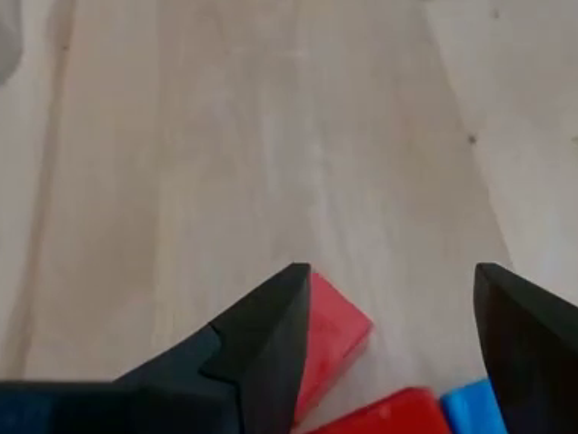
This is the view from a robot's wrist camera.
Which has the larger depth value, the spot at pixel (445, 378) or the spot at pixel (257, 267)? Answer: the spot at pixel (257, 267)
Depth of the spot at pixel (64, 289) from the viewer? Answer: 205 mm
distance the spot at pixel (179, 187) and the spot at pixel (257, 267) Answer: 53 mm
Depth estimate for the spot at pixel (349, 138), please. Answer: 222 mm
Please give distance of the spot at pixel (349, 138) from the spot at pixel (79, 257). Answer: 125 mm
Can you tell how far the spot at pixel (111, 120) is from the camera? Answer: 242 mm
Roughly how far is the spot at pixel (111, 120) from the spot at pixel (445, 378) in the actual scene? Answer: 188 mm
